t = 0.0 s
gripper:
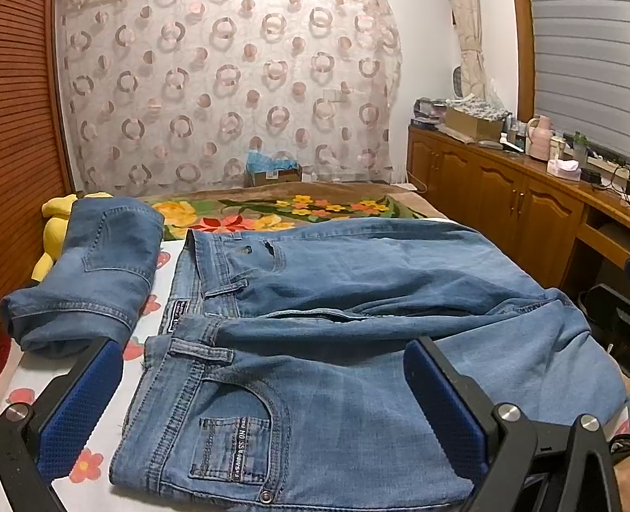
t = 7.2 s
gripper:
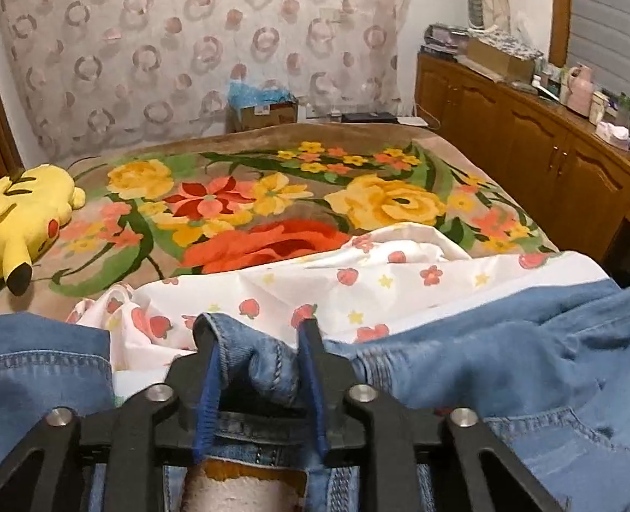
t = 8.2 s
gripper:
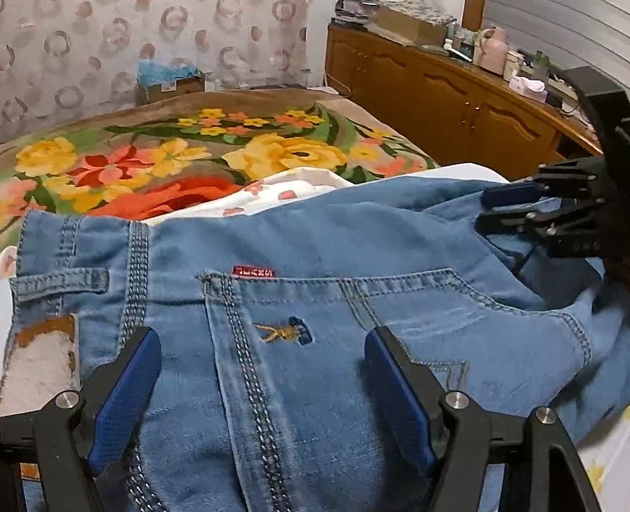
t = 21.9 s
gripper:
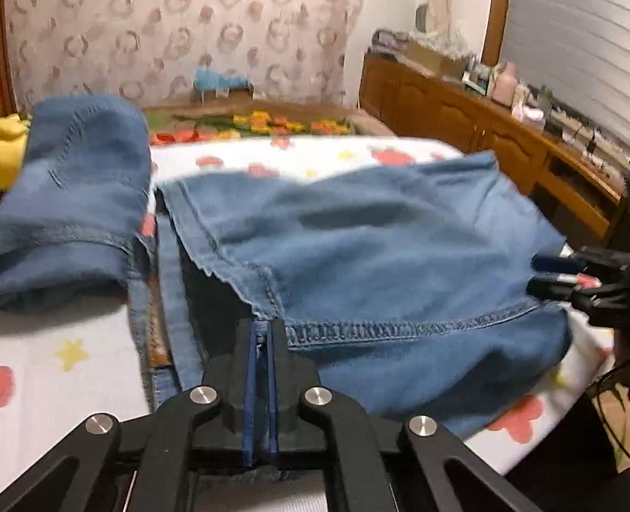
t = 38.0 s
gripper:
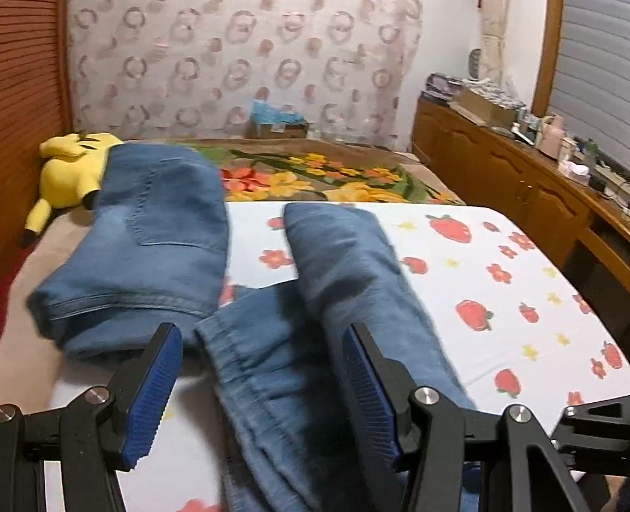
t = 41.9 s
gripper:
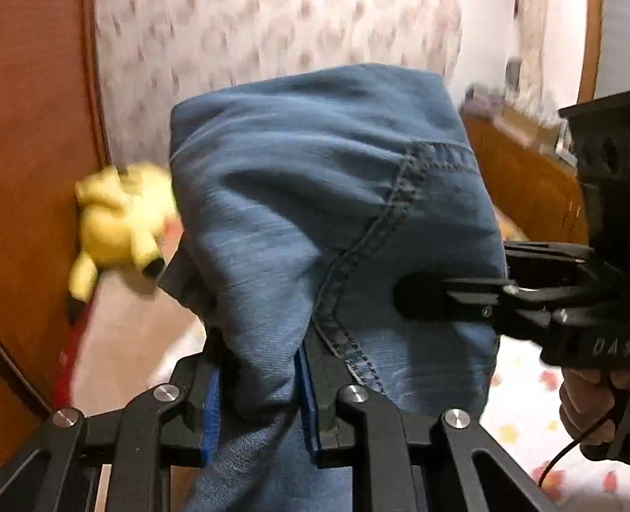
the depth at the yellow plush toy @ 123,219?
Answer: In this image, the depth of the yellow plush toy @ 123,219 is roughly 68 centimeters.
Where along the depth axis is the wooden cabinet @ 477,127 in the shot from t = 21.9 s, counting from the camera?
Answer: From the look of it, the wooden cabinet @ 477,127 in the shot from t = 21.9 s is 146 centimeters from the camera.
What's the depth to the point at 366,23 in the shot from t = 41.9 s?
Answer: Relative to the camera, the point at 366,23 in the shot from t = 41.9 s sits at a depth of 162 centimeters.
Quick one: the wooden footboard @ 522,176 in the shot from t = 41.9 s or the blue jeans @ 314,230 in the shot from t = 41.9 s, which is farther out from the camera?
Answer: Between the blue jeans @ 314,230 in the shot from t = 41.9 s and the wooden footboard @ 522,176 in the shot from t = 41.9 s, the object deeper in the scene is the wooden footboard.
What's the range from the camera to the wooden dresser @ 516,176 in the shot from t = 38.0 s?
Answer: Looking through the camera, the wooden dresser @ 516,176 in the shot from t = 38.0 s is about 146 centimeters away.
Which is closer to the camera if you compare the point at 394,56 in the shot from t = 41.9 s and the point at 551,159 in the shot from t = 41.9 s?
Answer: Comparing how far the point at 394,56 in the shot from t = 41.9 s and the point at 551,159 in the shot from t = 41.9 s are from the camera, the nearer is the point at 551,159 in the shot from t = 41.9 s.
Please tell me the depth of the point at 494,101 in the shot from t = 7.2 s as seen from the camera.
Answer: From where the picture was taken, the point at 494,101 in the shot from t = 7.2 s is about 136 centimeters away.
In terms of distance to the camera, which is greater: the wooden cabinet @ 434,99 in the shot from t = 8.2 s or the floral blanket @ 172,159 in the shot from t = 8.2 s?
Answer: Comparing the floral blanket @ 172,159 in the shot from t = 8.2 s and the wooden cabinet @ 434,99 in the shot from t = 8.2 s, the more distant object is the wooden cabinet.
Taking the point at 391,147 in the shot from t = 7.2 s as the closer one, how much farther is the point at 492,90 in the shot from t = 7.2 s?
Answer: The point at 492,90 in the shot from t = 7.2 s is farther from the camera than the point at 391,147 in the shot from t = 7.2 s by 22 centimeters.
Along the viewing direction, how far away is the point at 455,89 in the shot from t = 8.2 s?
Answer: From the lens, the point at 455,89 in the shot from t = 8.2 s is about 127 centimeters away.
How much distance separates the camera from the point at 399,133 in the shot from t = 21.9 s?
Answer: The depth of the point at 399,133 in the shot from t = 21.9 s is 196 centimeters.
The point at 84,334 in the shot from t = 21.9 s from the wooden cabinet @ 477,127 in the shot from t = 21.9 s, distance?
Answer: The distance of the point at 84,334 in the shot from t = 21.9 s from the wooden cabinet @ 477,127 in the shot from t = 21.9 s is about 174 centimeters.
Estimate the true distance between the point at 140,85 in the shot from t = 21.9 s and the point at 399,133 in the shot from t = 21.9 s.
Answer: In the real scene, the point at 140,85 in the shot from t = 21.9 s and the point at 399,133 in the shot from t = 21.9 s are separated by 159 centimeters, point to point.
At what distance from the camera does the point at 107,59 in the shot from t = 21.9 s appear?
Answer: The camera is separated from the point at 107,59 in the shot from t = 21.9 s by 144 centimeters.
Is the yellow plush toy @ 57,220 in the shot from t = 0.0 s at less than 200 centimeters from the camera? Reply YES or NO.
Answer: YES.
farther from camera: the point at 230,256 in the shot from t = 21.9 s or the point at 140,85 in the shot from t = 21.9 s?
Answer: Comparing the point at 230,256 in the shot from t = 21.9 s with the point at 140,85 in the shot from t = 21.9 s, the object at greater depth is the point at 140,85 in the shot from t = 21.9 s.
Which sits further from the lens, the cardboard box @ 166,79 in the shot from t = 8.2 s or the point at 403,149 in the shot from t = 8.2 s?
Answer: In terms of distance to the camera, between the point at 403,149 in the shot from t = 8.2 s and the cardboard box @ 166,79 in the shot from t = 8.2 s the larger belongs to the cardboard box @ 166,79 in the shot from t = 8.2 s.
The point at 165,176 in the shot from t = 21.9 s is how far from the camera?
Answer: The distance between the lens and the point at 165,176 in the shot from t = 21.9 s is 35 centimeters.
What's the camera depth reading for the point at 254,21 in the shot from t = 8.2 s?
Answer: In camera coordinates, the point at 254,21 in the shot from t = 8.2 s has a depth of 153 centimeters.
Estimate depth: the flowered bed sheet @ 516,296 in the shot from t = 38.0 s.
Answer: The range from the camera to the flowered bed sheet @ 516,296 in the shot from t = 38.0 s is 39 centimeters.
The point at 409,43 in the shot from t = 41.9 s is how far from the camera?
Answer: The point at 409,43 in the shot from t = 41.9 s is at a depth of 172 centimeters.
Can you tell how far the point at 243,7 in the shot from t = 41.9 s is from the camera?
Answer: The point at 243,7 in the shot from t = 41.9 s appears at a camera distance of 144 centimeters.
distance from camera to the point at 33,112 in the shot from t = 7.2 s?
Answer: The point at 33,112 in the shot from t = 7.2 s sits 125 centimeters from the camera.
